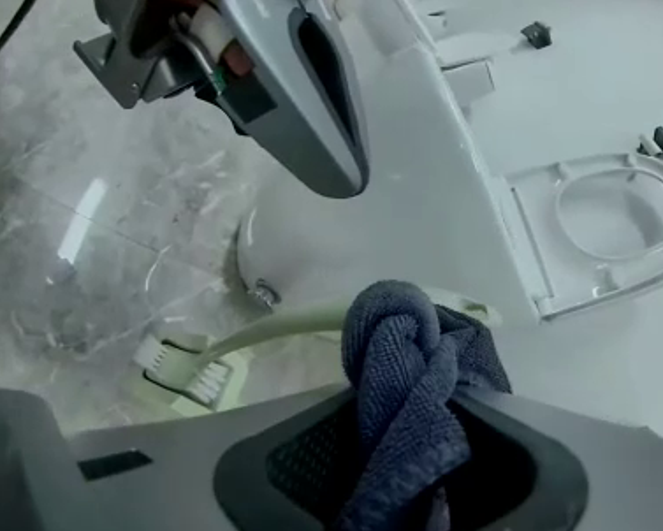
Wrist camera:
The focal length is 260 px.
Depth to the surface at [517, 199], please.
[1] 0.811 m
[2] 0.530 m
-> [2]
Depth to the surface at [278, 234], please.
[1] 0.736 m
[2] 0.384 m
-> [2]
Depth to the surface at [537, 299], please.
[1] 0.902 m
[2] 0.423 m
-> [2]
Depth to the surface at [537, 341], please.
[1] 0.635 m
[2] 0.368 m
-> [1]
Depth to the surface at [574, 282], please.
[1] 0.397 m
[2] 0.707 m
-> [1]
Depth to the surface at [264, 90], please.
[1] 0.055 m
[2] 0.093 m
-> [2]
